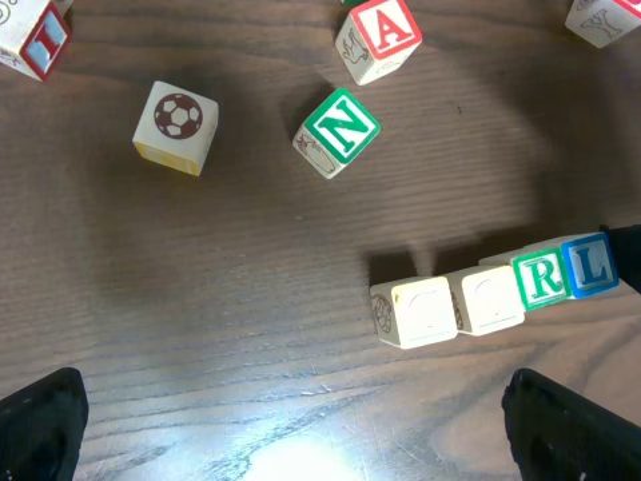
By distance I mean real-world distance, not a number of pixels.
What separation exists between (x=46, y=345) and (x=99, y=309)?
2.9cm

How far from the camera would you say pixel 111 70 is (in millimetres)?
214

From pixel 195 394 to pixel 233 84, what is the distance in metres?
0.161

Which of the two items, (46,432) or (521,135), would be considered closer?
(46,432)

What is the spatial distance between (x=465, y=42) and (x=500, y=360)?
0.187m

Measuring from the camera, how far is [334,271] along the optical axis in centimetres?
23.3

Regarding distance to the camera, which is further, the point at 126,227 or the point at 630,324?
the point at 630,324

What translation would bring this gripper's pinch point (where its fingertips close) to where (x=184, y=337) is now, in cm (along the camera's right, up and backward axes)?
(-6.0, -1.4, -11.6)

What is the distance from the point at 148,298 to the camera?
0.209 meters

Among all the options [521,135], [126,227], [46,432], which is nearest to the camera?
[46,432]

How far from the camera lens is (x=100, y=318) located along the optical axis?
0.665 feet

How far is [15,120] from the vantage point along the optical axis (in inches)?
7.91

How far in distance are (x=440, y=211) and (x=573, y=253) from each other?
6.9 cm

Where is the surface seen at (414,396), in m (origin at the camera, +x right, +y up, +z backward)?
(0.050, -0.084, -0.237)

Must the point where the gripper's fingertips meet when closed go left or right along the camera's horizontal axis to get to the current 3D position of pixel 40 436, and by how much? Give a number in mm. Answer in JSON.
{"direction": "left", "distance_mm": 47}

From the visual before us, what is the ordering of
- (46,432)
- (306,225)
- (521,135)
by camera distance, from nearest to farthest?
1. (46,432)
2. (306,225)
3. (521,135)

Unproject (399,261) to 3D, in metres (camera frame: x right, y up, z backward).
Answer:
(0.043, -0.011, -0.242)

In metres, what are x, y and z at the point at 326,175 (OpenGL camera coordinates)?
(0.003, 0.034, -0.230)

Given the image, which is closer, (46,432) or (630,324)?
(46,432)

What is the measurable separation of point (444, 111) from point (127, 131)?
17.6 cm

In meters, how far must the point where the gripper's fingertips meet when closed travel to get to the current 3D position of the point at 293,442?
0.142

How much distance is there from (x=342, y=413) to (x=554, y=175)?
0.188 meters

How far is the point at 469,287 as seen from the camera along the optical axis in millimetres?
217

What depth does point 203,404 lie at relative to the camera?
211 mm

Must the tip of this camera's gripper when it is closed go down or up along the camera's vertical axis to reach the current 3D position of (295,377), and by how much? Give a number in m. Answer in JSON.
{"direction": "down", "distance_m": 0.037}

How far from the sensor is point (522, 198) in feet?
0.866

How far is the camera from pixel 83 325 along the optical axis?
7.89 inches
